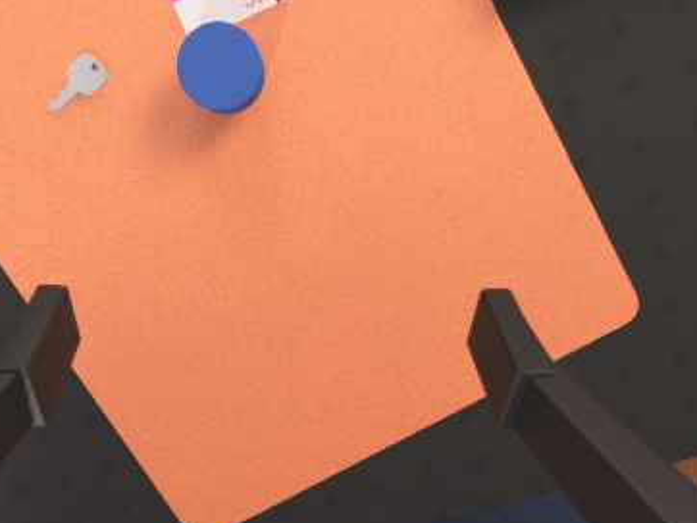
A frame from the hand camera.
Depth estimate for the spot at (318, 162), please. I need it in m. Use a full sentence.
From the lens, the spot at (318, 162) is about 0.363 meters away.
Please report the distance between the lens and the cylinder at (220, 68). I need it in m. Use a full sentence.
The camera's distance to the cylinder at (220, 68) comes out to 0.315 meters.
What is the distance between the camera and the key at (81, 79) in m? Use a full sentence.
The key at (81, 79) lies at roughly 0.337 meters from the camera.
